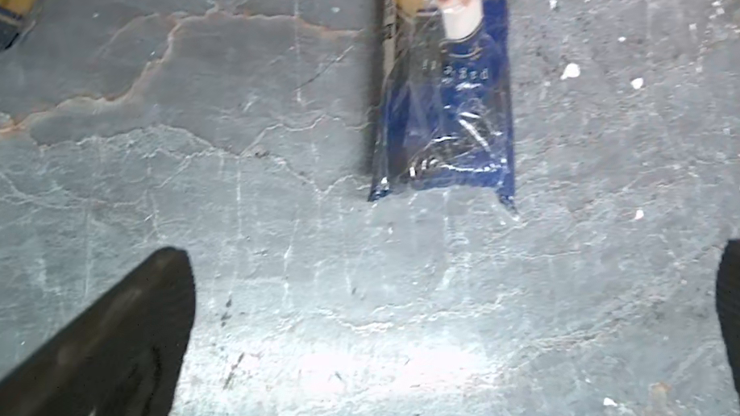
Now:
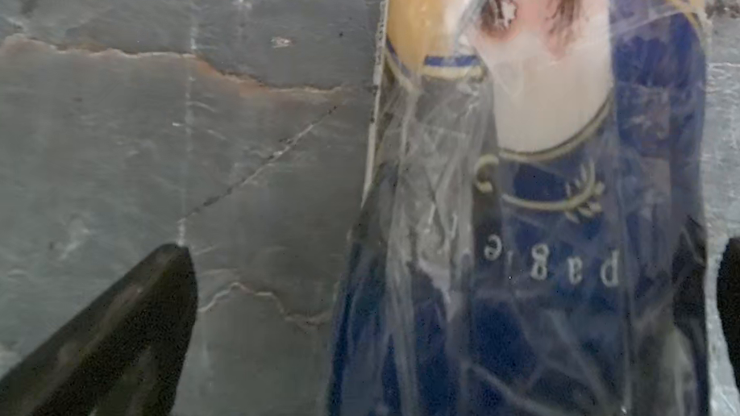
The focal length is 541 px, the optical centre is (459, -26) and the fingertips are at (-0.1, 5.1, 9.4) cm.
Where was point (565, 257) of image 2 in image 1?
[471, 71]
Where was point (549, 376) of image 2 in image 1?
[468, 105]
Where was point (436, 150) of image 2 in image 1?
[425, 41]
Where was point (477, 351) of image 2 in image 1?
[444, 101]
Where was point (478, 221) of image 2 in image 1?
[442, 62]
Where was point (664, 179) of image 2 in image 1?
[499, 47]
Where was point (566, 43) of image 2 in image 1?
[468, 2]
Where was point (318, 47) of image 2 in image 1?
[352, 12]
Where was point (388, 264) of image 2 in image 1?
[410, 82]
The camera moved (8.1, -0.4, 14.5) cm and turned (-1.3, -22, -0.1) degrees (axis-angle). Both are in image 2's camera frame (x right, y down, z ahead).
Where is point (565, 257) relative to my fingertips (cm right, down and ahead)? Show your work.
In image 1: (471, 71)
Lens distortion: small
Without the rotation = (471, 71) rotated by (1.3, 22, 0.1) degrees = (691, 66)
Disparity in y = 66 - 257 = -191 px
Pixels from centre = 66 - (-26) = 92 px
Depth = (focal length * move down - pixels from centre * move ahead) / disparity = (541 * (-0.4) - 92 * 14.5) / (-191) = (-216.4 - 1334) / (-191) = -1550.4 / (-191) = 8.1 cm
Right of the camera ~ 1.6 cm
Down from the camera ~ 4.0 cm
From the fingertips = (right, down, depth) - fingertips = (1.6, 4.0, 8.1) - (-0.1, 5.1, 9.4) = (1.7, -1.1, -1.3) cm
Between the fingers? maybe
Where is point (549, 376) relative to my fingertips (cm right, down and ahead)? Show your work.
In image 1: (468, 105)
Lens distortion: small
Without the rotation = (468, 105) rotated by (1.3, 22, 0.1) degrees = (687, 103)
Disparity in y = 103 - 376 = -273 px
Pixels from centre = 103 - (-26) = 129 px
Depth = (focal length * move down - pixels from centre * move ahead) / disparity = (541 * (-0.4) - 129 * 14.5) / (-273) = (-216.4 - 1870.5) / (-273) = -2086.9 / (-273) = 7.6 cm
Right of the camera ~ 1.3 cm
Down from the camera ~ 5.3 cm
From the fingertips = (right, down, depth) - fingertips = (1.3, 5.3, 7.6) - (-0.1, 5.1, 9.4) = (1.4, 0.2, -1.8) cm
Between the fingers? yes
